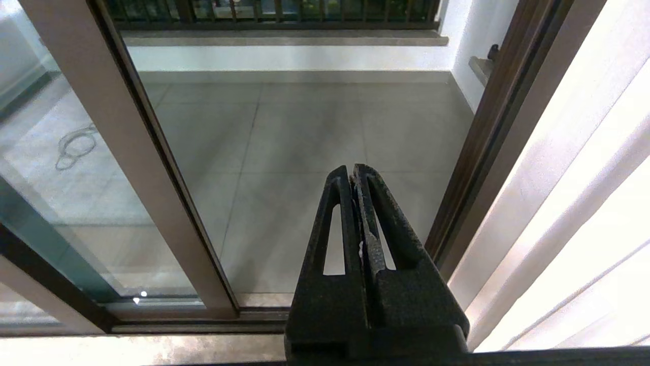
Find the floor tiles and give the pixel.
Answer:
(304, 152)

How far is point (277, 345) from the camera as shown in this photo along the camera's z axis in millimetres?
1078
